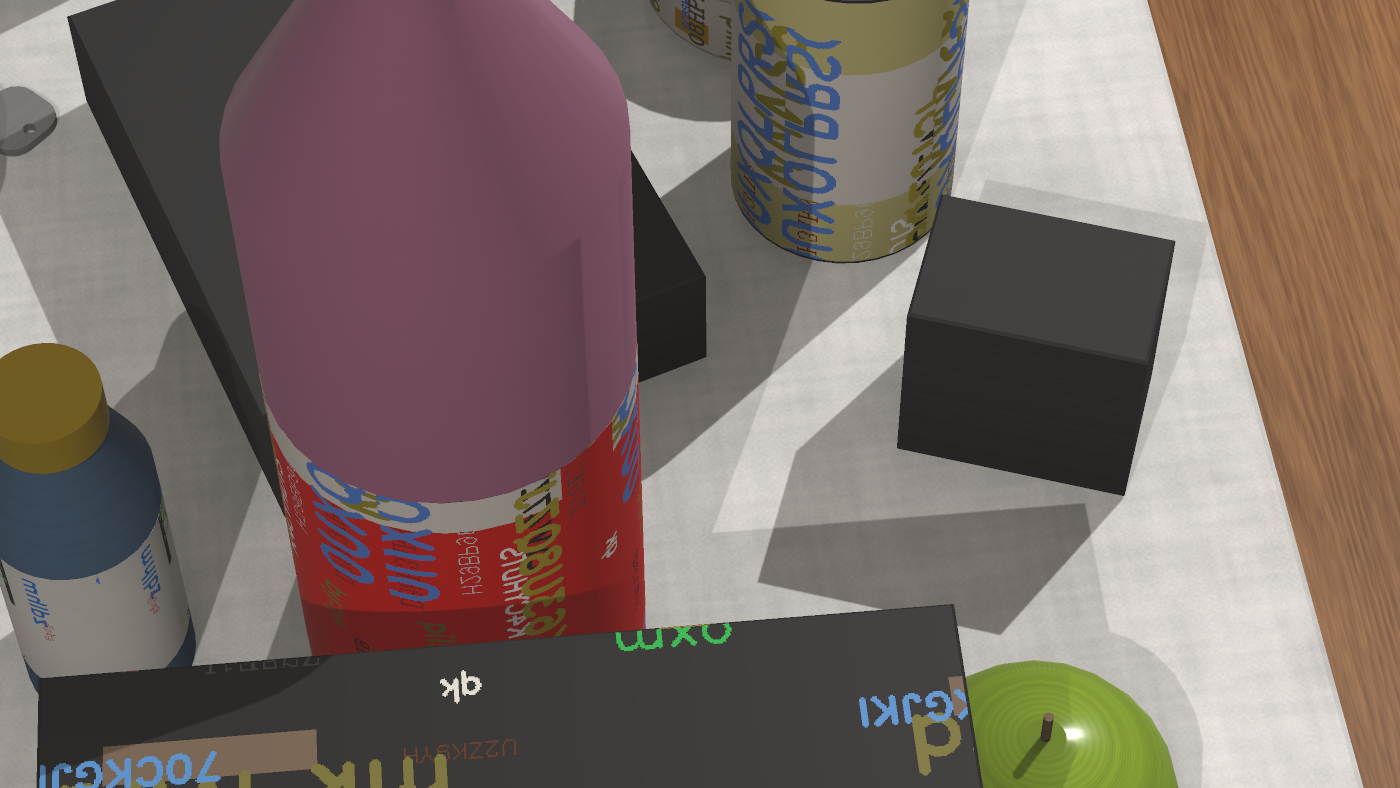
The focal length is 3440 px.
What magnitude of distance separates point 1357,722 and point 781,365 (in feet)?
2.820

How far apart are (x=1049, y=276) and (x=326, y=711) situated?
277 mm

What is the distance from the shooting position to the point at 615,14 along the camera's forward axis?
1.065 metres

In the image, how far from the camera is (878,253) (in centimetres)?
100.2

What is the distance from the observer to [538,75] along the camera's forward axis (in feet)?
2.316

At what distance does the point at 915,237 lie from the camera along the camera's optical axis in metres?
1.005

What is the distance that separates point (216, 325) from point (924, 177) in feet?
0.674

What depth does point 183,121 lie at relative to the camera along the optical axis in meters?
0.989

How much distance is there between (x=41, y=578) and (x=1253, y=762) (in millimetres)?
320

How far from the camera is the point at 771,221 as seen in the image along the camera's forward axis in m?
1.000

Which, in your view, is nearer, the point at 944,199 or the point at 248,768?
the point at 248,768

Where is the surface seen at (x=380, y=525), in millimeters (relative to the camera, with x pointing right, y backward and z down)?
(-73, -786, 30)

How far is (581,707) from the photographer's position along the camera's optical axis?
73.3 cm

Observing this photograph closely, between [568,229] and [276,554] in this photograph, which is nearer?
[568,229]

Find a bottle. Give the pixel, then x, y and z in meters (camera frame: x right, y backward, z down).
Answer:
(83, 526), at (-0.152, -0.849, 0.033)

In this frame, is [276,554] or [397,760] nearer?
[397,760]

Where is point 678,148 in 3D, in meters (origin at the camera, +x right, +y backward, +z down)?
(-0.006, -1.034, -0.074)

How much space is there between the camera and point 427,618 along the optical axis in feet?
2.675
